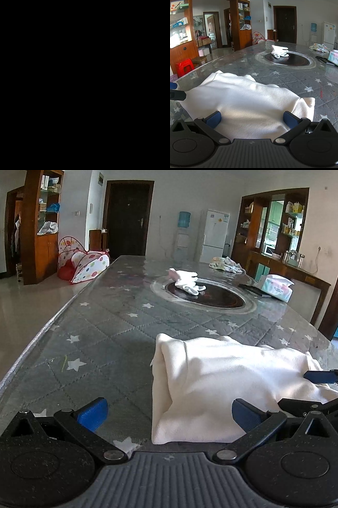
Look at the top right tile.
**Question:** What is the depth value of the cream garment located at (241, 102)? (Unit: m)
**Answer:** 0.164 metres

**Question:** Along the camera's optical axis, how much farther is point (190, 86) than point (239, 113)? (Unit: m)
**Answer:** 0.119 metres

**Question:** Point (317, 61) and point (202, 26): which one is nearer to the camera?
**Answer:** point (317, 61)

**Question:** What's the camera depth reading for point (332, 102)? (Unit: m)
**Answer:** 0.172 metres

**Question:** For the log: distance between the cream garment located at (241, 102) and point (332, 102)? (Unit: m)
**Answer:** 0.215 metres

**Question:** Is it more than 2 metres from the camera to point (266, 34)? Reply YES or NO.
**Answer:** YES

